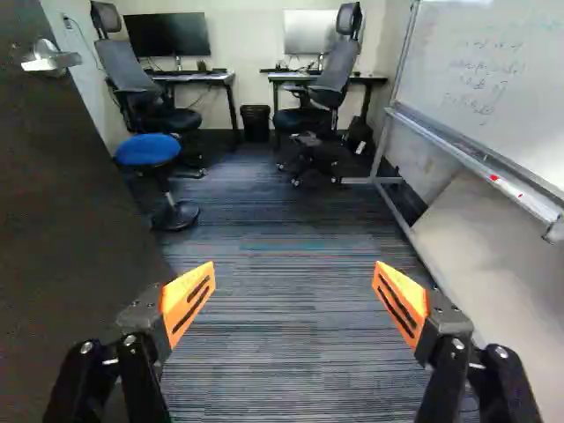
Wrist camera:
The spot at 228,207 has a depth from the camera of 166.3 centimeters.
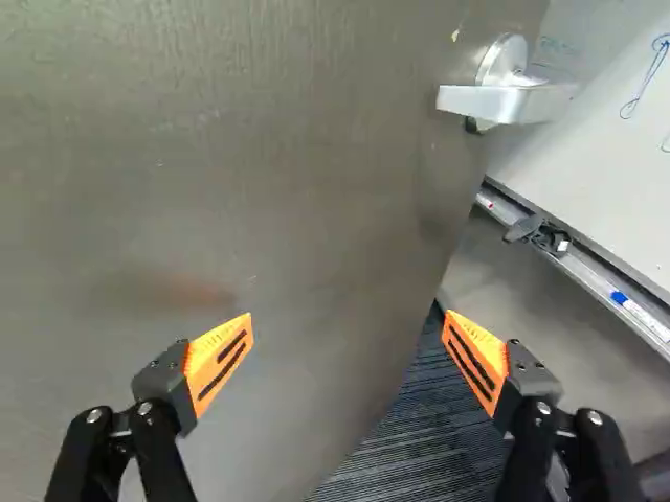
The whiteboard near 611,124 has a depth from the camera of 50.5 centimeters.
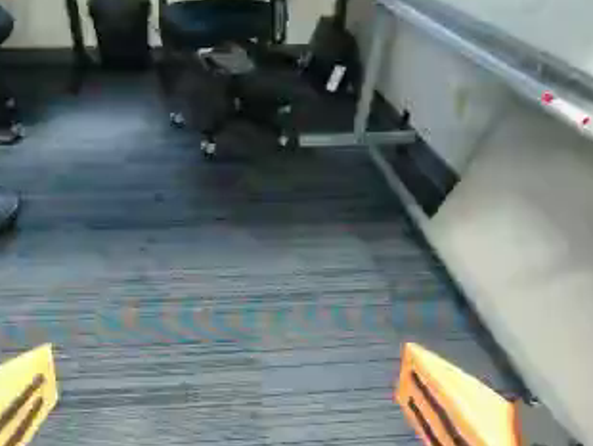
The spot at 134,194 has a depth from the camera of 176.0 centimeters.
